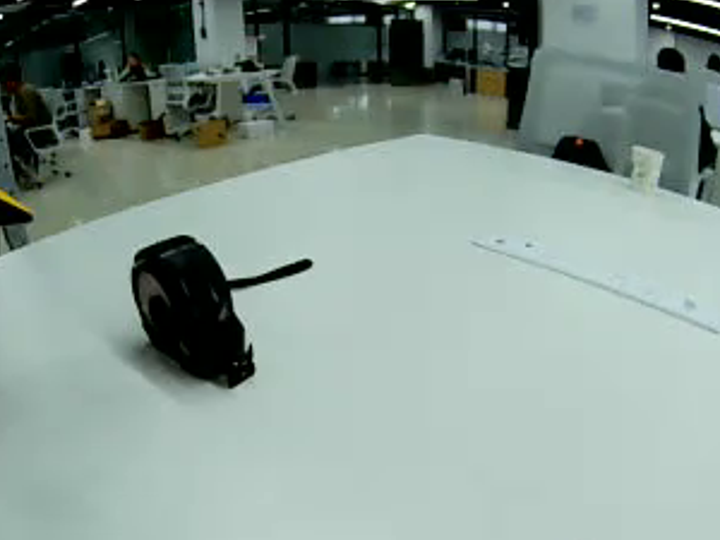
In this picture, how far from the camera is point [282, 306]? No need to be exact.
43 centimetres
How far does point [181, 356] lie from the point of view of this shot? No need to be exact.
33 centimetres
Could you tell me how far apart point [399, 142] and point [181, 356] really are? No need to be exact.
90 centimetres
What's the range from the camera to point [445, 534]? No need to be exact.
22 centimetres
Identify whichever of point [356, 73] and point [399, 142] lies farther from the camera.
point [356, 73]
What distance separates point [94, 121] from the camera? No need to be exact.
460 centimetres
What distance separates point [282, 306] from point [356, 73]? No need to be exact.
533 centimetres
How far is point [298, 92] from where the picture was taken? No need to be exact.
511 centimetres
